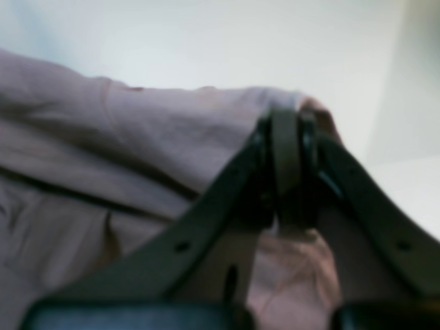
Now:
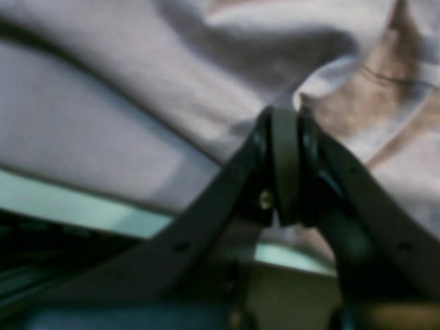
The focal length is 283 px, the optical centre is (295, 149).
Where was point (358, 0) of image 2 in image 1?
out of view
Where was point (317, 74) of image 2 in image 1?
out of view
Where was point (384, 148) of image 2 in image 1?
out of view
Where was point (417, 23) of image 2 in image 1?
out of view
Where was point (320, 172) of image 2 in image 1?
on the gripper
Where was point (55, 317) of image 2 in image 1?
on the gripper
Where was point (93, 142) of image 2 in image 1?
out of view
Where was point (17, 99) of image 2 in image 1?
out of view
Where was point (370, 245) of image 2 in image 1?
on the gripper
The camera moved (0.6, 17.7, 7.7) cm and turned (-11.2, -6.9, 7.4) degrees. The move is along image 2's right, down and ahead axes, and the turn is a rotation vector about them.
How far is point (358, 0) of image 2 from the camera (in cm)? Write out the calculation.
In image 1: out of view, so can't triangulate
Depth by eye ≈ 12.6 cm
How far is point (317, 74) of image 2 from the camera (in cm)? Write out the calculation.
In image 1: out of view, so can't triangulate
Depth by eye ≈ 12.3 cm
